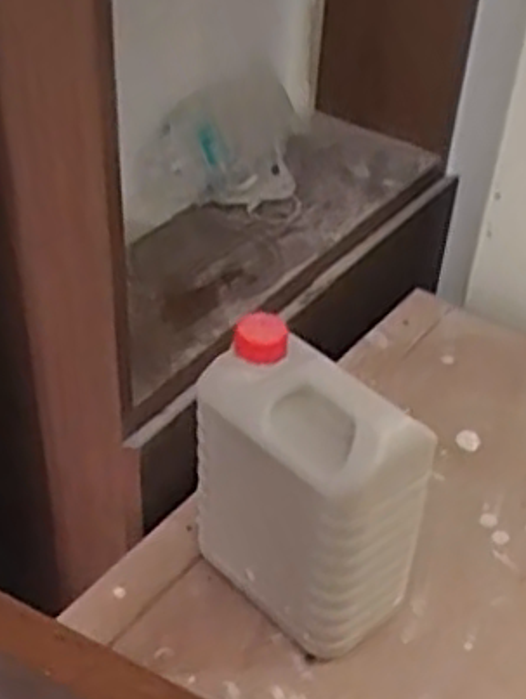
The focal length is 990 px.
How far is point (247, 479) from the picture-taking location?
2.556 feet

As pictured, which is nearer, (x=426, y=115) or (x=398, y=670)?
(x=398, y=670)

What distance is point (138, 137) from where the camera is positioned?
1316mm

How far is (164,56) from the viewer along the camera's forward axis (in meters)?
1.288

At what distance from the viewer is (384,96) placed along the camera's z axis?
1529 millimetres

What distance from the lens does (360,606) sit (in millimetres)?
752

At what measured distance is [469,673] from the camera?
781mm

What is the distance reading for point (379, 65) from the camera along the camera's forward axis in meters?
1.502

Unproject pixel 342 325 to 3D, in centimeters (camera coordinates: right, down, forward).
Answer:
(9.8, -2.7, 121.3)

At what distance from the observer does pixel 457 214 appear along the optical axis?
146.2 centimetres

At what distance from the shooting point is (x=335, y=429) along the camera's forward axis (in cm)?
68.0

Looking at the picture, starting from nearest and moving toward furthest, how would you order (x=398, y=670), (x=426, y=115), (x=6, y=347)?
(x=398, y=670) < (x=6, y=347) < (x=426, y=115)

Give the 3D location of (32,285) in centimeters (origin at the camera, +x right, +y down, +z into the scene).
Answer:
(-21.3, -5.7, 94.3)

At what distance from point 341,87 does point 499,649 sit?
0.950m

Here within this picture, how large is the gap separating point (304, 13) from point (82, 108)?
71.1cm

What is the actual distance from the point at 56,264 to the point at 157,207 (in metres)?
0.351

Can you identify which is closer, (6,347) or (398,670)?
(398,670)

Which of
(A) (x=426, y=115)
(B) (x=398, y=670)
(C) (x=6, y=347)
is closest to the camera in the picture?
(B) (x=398, y=670)

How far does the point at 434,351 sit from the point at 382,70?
560 mm

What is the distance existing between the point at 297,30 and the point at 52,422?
69.1 centimetres

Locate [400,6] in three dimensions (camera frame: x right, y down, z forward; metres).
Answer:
(0.195, -0.477, 1.459)

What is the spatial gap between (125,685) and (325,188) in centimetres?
101.9
